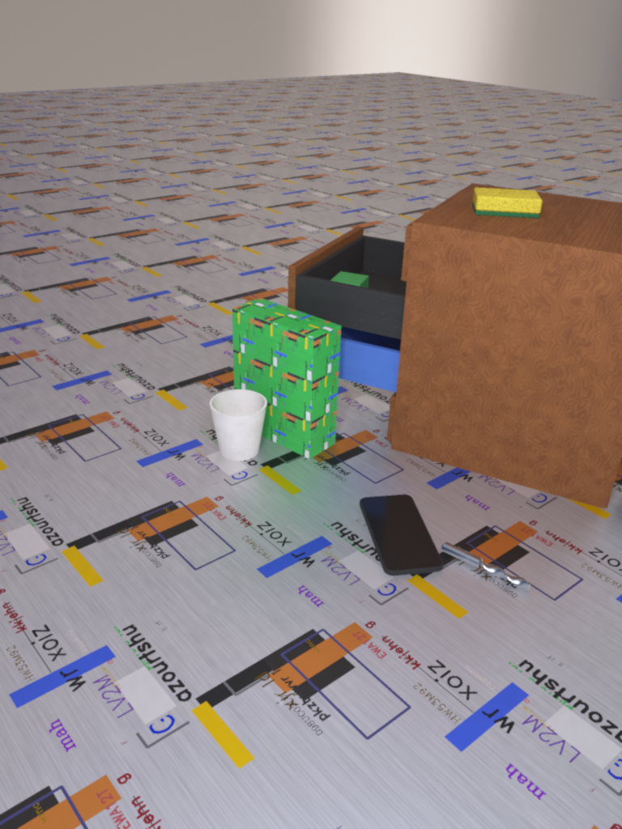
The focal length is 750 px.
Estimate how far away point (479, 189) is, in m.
1.068
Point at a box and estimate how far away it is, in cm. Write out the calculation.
Position in the image: (289, 372)
Opposite edges: (280, 444), (287, 308)
Size in the image = √((287 − 280)² + (444 − 308)²) = 136 px
True size ≈ 21.1 cm
Distance = focal length × true size ÷ size in the image = 750 × 21.1 ÷ 136 = 116.4 cm
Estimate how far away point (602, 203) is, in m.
1.121
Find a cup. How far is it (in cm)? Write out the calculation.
Position in the image: (238, 428)
Opposite edges: (238, 389), (238, 460)
Size in the image = 460 − 389 = 71 px
True size ≈ 10.9 cm
Distance = focal length × true size ÷ size in the image = 750 × 10.9 ÷ 71 = 115.1 cm
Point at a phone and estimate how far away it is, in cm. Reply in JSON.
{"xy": [400, 535], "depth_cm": 97.4}
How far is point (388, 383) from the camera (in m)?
1.137
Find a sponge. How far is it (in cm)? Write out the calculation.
Position in the image: (506, 202)
Opposite edges: (473, 201), (541, 204)
Size in the image = √((541 − 473)² + (204 − 201)²) = 68 px
True size ≈ 9.1 cm
Distance = focal length × true size ÷ size in the image = 750 × 9.1 ÷ 68 = 100.4 cm
